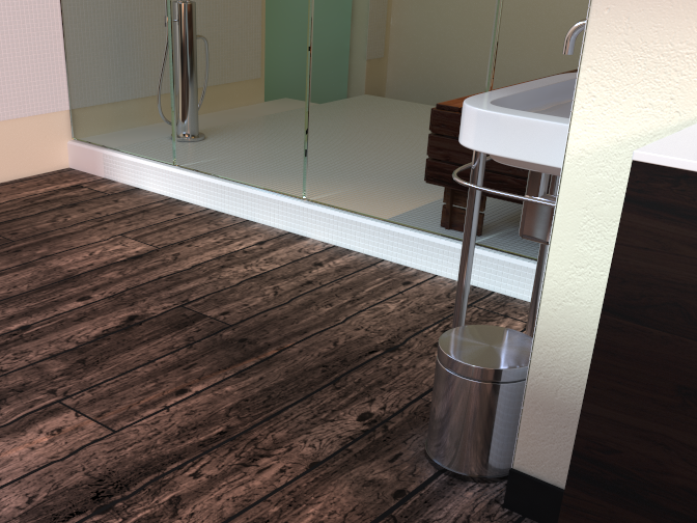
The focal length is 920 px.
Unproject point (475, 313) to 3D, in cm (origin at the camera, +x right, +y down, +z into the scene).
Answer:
(38, 16, 278)

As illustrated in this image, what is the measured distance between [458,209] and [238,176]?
971 mm

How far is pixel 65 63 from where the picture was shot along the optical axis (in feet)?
13.0

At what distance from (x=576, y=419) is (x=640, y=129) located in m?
0.55

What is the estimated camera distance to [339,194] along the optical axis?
325 cm

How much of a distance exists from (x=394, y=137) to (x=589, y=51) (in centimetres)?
157

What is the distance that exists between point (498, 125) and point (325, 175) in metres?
1.51

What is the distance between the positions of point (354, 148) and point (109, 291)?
37.6 inches

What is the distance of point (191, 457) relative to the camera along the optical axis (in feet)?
6.50

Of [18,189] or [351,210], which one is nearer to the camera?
[351,210]

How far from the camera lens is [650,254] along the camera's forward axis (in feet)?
3.68

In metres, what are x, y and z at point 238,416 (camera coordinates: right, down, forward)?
(-0.26, 0.37, 2.15)

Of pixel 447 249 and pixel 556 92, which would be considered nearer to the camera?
pixel 556 92

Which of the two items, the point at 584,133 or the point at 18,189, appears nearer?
the point at 584,133

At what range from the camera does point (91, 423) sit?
2084 mm

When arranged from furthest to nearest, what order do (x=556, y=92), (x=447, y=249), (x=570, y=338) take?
(x=447, y=249) > (x=556, y=92) > (x=570, y=338)

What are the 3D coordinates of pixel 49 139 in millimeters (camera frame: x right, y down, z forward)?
(-1316, -536, 4006)

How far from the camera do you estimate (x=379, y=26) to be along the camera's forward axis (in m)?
2.96

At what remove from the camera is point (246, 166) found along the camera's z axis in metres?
3.49

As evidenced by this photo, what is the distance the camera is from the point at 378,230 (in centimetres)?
316

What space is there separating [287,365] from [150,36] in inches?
69.6

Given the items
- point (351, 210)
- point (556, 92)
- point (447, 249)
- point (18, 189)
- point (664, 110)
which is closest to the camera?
point (664, 110)

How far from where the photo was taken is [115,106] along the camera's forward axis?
3847 millimetres
